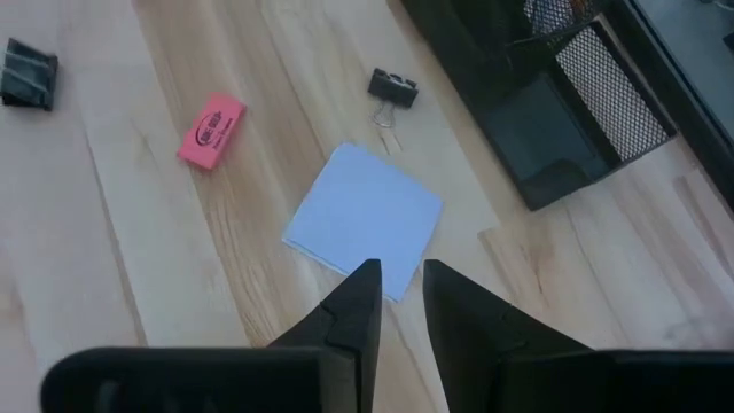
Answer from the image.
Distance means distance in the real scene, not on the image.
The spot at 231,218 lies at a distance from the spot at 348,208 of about 67 mm.
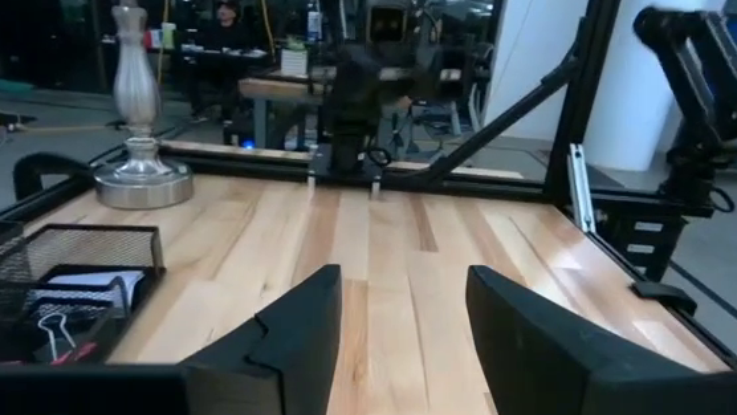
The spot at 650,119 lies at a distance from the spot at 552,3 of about 1369 mm.
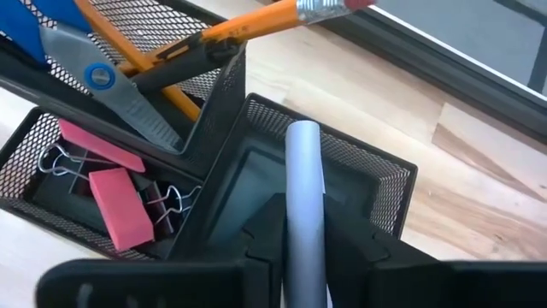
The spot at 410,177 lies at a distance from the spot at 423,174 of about 67 mm.
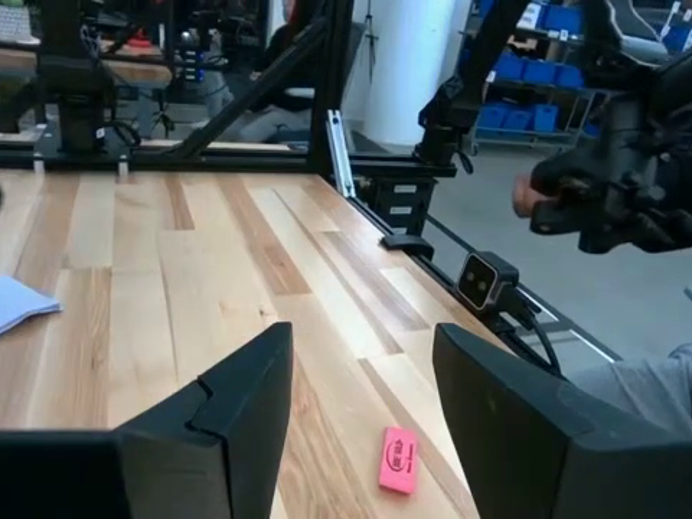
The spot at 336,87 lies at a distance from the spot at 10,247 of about 513 mm.
